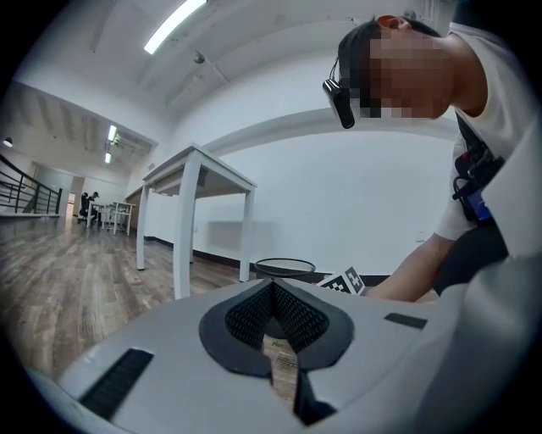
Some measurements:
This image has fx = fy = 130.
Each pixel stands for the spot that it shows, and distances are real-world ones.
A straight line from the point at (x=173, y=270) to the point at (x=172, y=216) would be 138.7 centimeters long.
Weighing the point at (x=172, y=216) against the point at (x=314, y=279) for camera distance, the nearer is the point at (x=314, y=279).
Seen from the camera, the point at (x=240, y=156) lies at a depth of 142.6 centimeters.
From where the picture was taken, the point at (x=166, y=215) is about 199.7 centimeters away.
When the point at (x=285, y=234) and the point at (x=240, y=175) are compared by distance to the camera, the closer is the point at (x=240, y=175).
